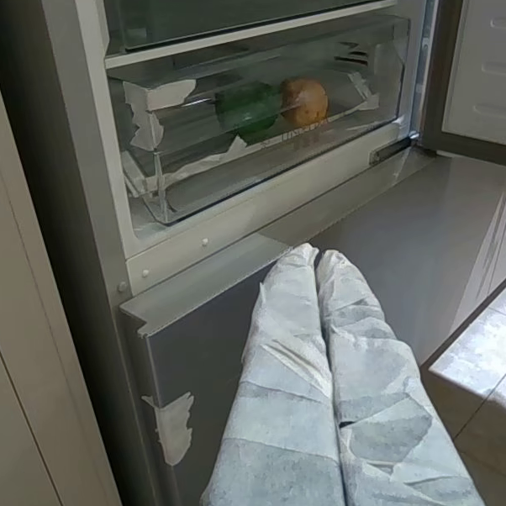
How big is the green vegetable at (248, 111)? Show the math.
Physical span ≈ 7.0 cm
Edge pixels: (248, 83), (248, 142)
Span in the image = 142 - 83 = 59 px
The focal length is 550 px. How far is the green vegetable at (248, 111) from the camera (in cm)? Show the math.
Depth = focal length · physical span / span in the image = 550 · 7.0 / 59 = 65.3 cm
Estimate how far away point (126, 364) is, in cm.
58.7
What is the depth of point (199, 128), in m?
0.578
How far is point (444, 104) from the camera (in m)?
0.768
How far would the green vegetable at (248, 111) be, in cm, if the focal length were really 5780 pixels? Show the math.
Depth = focal length · physical span / span in the image = 5780 · 7.0 / 59 = 685.8 cm
